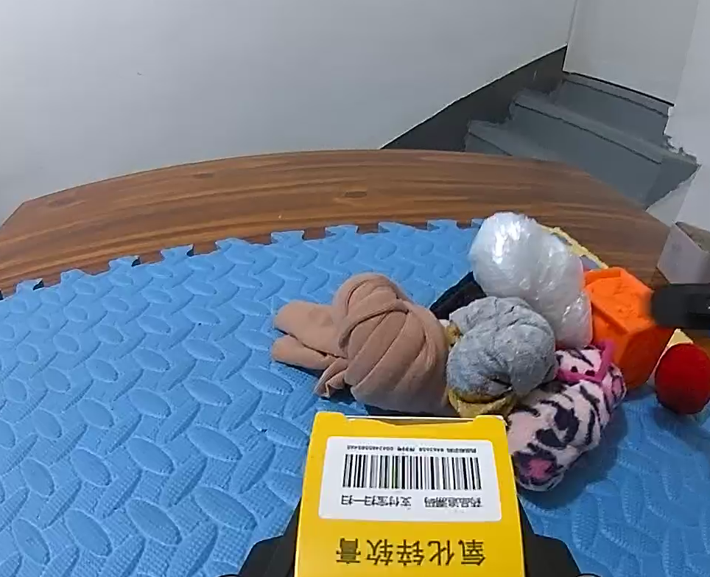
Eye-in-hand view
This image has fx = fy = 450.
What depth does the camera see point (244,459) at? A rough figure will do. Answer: 18 centimeters
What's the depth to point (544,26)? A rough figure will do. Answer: 177 centimeters
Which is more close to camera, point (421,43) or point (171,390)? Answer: point (171,390)
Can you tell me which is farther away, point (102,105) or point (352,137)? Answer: point (352,137)
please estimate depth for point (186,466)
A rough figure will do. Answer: 18 centimeters
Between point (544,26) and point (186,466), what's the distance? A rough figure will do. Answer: 228 centimeters
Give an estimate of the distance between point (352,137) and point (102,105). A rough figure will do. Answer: 107 centimeters
